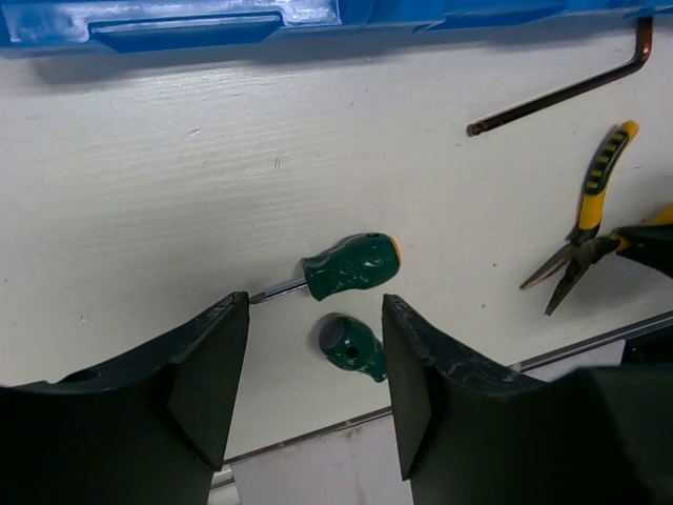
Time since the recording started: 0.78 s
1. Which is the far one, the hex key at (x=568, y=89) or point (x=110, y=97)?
The hex key at (x=568, y=89).
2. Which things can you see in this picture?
There are two green-handled tools, a pair of pliers, a bent dark metal rod, part of a blue container and the black gripper fingers on a white surface.
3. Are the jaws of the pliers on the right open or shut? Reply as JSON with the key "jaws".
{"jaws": "open"}
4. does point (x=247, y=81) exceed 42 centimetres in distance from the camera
No.
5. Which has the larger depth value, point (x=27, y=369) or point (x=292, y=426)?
Point (x=292, y=426).
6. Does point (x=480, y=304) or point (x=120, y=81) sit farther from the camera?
Point (x=480, y=304).
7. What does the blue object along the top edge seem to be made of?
It seems to be made of shiny plastic.
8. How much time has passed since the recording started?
0.78 s
